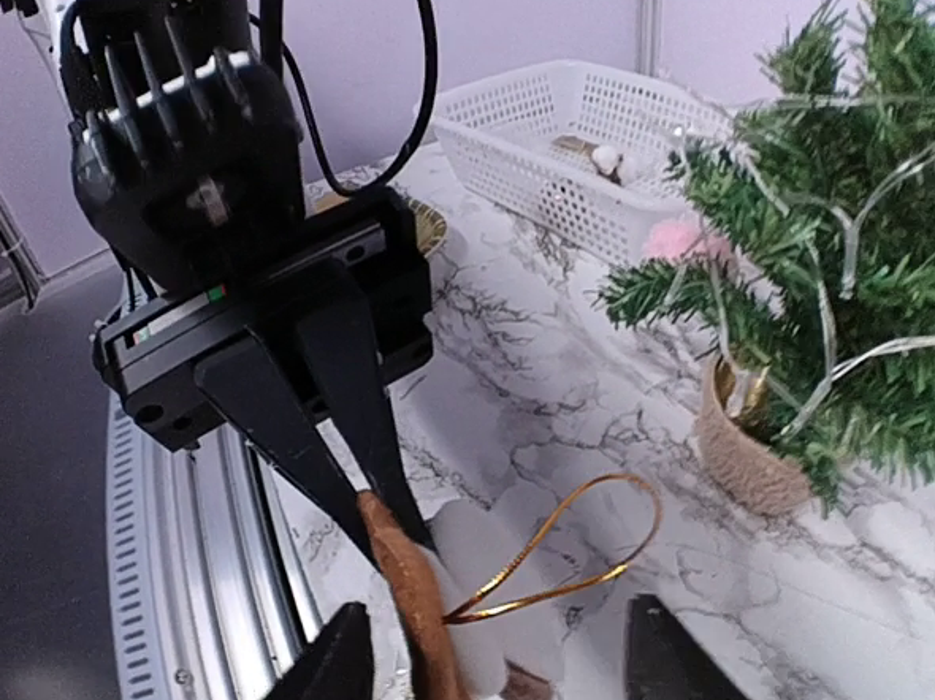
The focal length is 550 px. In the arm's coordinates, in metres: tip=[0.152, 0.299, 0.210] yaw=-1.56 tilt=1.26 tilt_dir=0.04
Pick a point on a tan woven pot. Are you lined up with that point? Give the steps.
Tan woven pot: pixel (769, 483)
Where the gripper would land if lowered vertically: (509, 673)
Offset right in the picture ≈ 0.143 m
Offset up in the picture ≈ 0.114 m
Picture right, in the arm's axes = (cos(yaw), sin(yaw)) = (cos(-1.56), sin(-1.56)) = (0.011, -1.000)
Picture up, in the arm's axes = (-sin(yaw), cos(yaw)) = (1.000, 0.011)
Move = offset right × picture right + offset up × picture up = 0.143 × (0.011, -1.000) + 0.114 × (1.000, 0.011) = (0.116, -0.142) m
Target = tip + move = (0.152, 0.299) + (0.116, -0.142) = (0.268, 0.157) m
Distance to move = √(0.116² + (-0.142)²) = 0.183 m
Lined up (within 0.02 m)? 0.183 ≥ 0.02, so no
